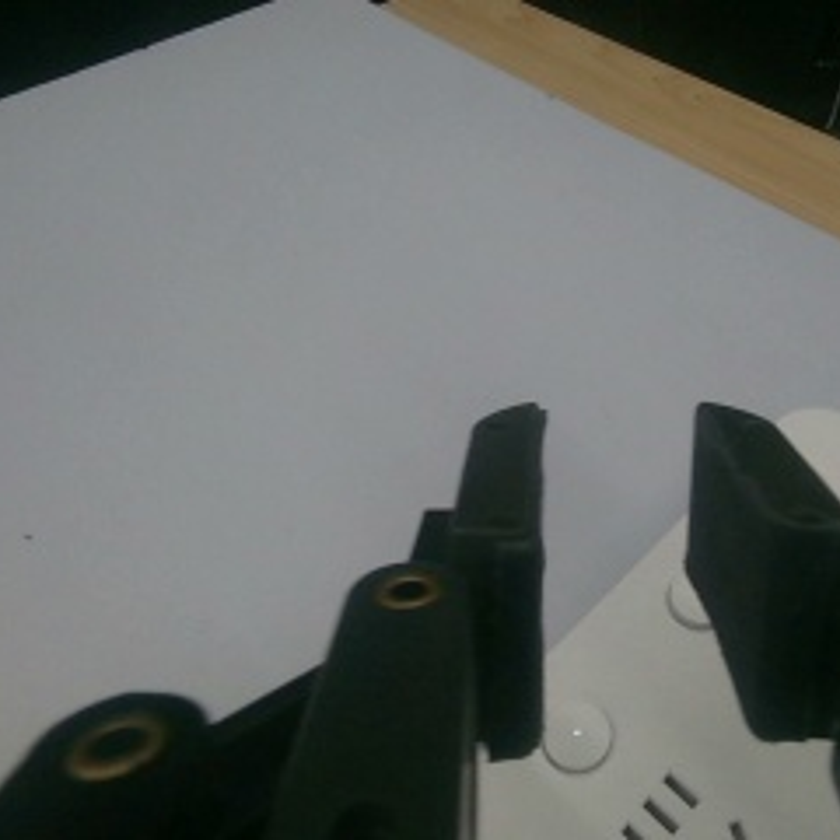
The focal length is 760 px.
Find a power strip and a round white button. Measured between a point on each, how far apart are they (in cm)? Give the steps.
Power strip: at (652, 768), depth ~ 15.1 cm
Round white button: at (579, 726), depth ~ 15.6 cm
Offset in the image plane ~ 1.6 cm
Depth offset = 15.6 - 15.1 = 0.5 cm
Distance = sqrt(offset in the image plane**2 + depth offset**2) = sqrt(1.6**2 + 0.5**2) = 1.7 cm
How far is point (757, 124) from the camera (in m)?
0.39
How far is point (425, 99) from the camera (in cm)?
38.3
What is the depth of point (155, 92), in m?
0.39
